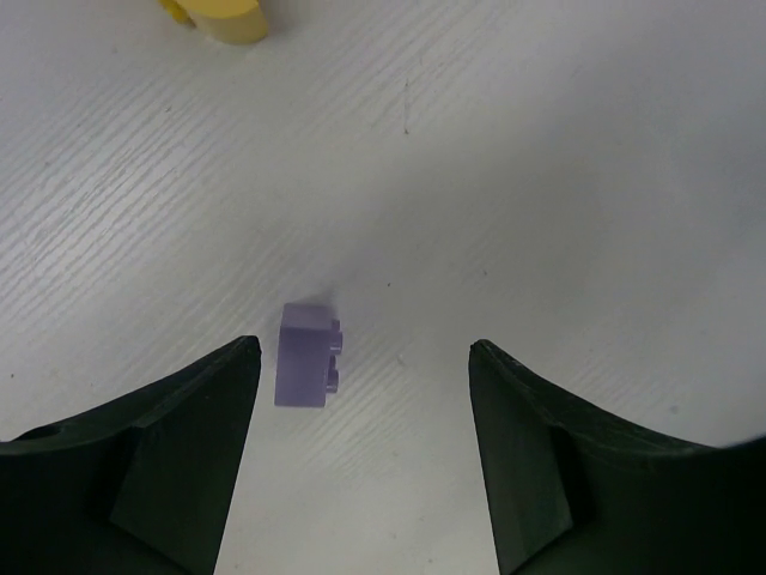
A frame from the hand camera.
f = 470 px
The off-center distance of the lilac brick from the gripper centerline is 2.0 centimetres left.
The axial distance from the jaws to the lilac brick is 0.9 centimetres.
